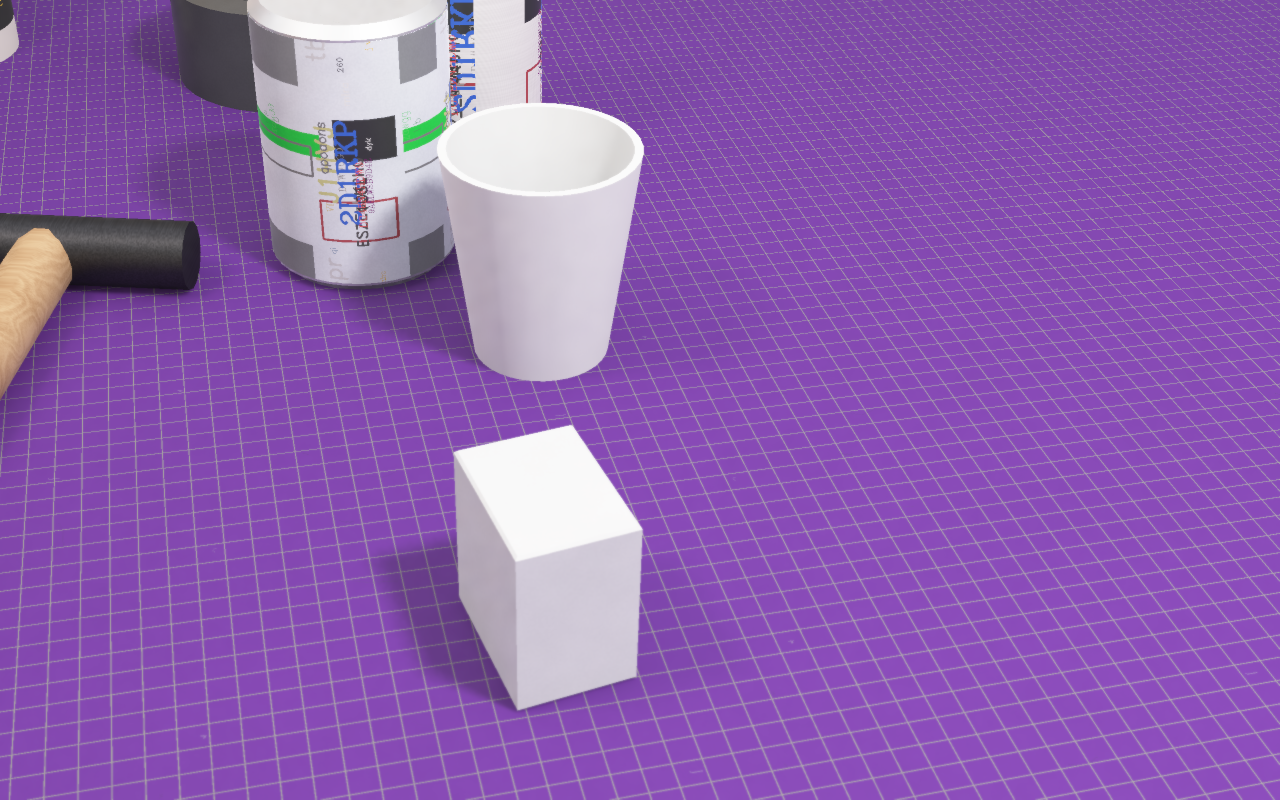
the cup near (540, 240) distance from lens (meters): 0.57
viewer distance to the block near (547, 565) (meters): 0.45
farther object (pixel (509, 347) | pixel (501, 28)): pixel (501, 28)
the can near (354, 136) camera depth (meters): 0.62
3D dist the block near (547, 565) to the can near (354, 136) (meters): 0.24
depth at pixel (561, 337) (meters): 0.60
depth of pixel (542, 472) (meters): 0.48
excess range of pixel (306, 85) relative to pixel (543, 504) (meters): 0.15
